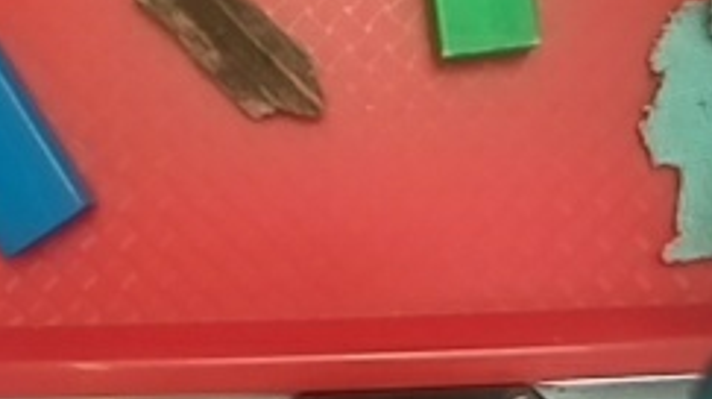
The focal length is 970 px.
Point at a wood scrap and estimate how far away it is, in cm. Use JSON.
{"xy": [230, 36], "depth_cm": 28.8}
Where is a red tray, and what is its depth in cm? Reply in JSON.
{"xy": [332, 332], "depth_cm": 28.2}
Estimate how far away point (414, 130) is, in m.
0.291
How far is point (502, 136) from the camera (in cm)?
29.2
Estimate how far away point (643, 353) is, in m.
0.273
